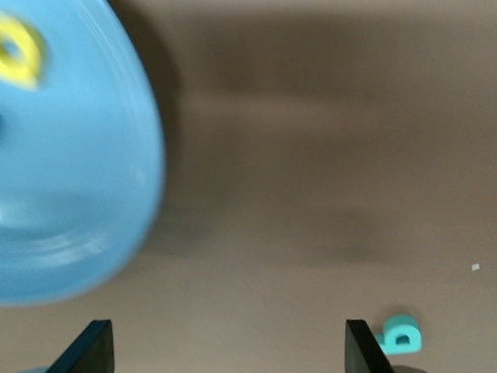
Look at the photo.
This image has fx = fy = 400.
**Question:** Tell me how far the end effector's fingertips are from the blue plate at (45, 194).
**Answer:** 114mm

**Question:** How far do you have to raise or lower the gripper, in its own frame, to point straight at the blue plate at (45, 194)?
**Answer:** 52mm up

